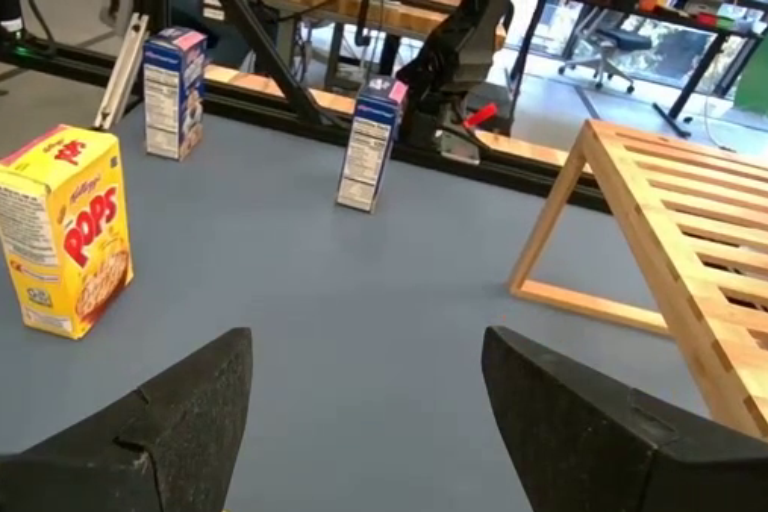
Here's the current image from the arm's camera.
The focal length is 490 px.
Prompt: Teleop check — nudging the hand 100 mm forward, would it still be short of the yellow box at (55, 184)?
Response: Yes

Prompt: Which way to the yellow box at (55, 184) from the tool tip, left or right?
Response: Left

